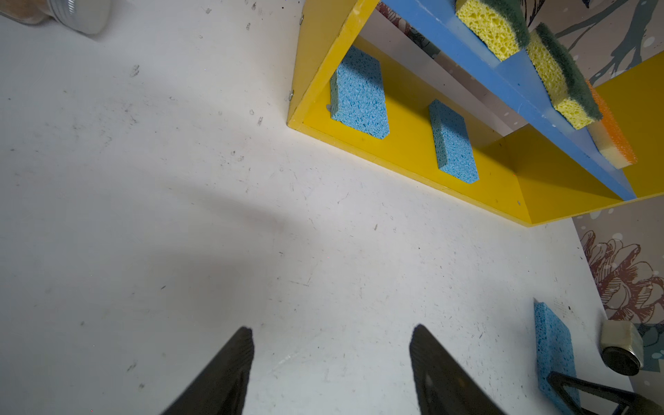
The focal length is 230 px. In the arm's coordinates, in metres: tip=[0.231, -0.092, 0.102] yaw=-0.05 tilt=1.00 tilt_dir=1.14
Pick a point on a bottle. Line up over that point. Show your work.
Bottle: at (81, 15)
Where the gripper would land: (260, 328)
Error right in the image ≈ -0.148 m
Error up in the image ≈ 0.178 m
Image right, in the arm's axes = (cos(yaw), sin(yaw)) = (cos(-0.05), sin(-0.05)) = (0.999, -0.050)
Image up, in the arm's axes = (-sin(yaw), cos(yaw)) = (0.050, 0.999)
Move = error right * image right + error up * image up = -0.148 * (0.999, -0.050) + 0.178 * (0.050, 0.999) = (-0.139, 0.185) m
Goal = tip + move = (0.231, -0.092) + (-0.139, 0.185) = (0.092, 0.093) m
Length of the move = sqrt((-0.139)^2 + 0.185^2) = 0.231 m
Lined up already (within 0.02 m)? 0.231 >= 0.02, so no
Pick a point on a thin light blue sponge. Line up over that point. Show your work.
Thin light blue sponge: at (356, 82)
Where the gripper would land: (260, 328)
Error right in the image ≈ 0.078 m
Error up in the image ≈ 0.249 m
Image right, in the arm's axes = (cos(yaw), sin(yaw)) = (cos(-0.05), sin(-0.05)) = (0.999, -0.050)
Image up, in the arm's axes = (-sin(yaw), cos(yaw)) = (0.050, 0.999)
Move = error right * image right + error up * image up = 0.078 * (0.999, -0.050) + 0.249 * (0.050, 0.999) = (0.090, 0.245) m
Goal = tip + move = (0.231, -0.092) + (0.090, 0.245) = (0.321, 0.153) m
Length of the move = sqrt(0.090^2 + 0.245^2) = 0.261 m
Lined up already (within 0.02 m)? 0.261 >= 0.02, so no
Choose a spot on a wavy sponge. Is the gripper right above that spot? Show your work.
Wavy sponge: at (565, 85)
Where the gripper would land: (260, 328)
Error right in the image ≈ 0.253 m
Error up in the image ≈ 0.214 m
Image right, in the arm's axes = (cos(yaw), sin(yaw)) = (cos(-0.05), sin(-0.05)) = (0.999, -0.050)
Image up, in the arm's axes = (-sin(yaw), cos(yaw)) = (0.050, 0.999)
Move = error right * image right + error up * image up = 0.253 * (0.999, -0.050) + 0.214 * (0.050, 0.999) = (0.263, 0.201) m
Goal = tip + move = (0.231, -0.092) + (0.263, 0.201) = (0.494, 0.109) m
Length of the move = sqrt(0.263^2 + 0.201^2) = 0.331 m
Lined up (within 0.02 m)? 0.331 >= 0.02, so no
